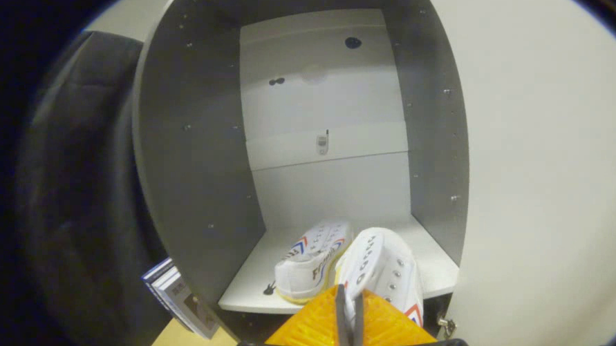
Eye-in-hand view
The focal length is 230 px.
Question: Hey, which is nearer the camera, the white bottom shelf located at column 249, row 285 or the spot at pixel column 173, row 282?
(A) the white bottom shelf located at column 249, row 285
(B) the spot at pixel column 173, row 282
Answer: A

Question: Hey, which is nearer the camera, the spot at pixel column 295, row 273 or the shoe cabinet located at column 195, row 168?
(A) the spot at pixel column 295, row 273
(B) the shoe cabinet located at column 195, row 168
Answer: A

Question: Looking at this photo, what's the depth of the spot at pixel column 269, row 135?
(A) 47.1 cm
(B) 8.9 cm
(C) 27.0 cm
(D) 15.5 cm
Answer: A

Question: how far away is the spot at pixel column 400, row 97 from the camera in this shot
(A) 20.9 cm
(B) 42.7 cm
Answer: B

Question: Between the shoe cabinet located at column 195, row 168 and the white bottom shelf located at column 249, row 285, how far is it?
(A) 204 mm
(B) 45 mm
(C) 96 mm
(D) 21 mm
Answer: A

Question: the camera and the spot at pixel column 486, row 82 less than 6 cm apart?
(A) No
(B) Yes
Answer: A

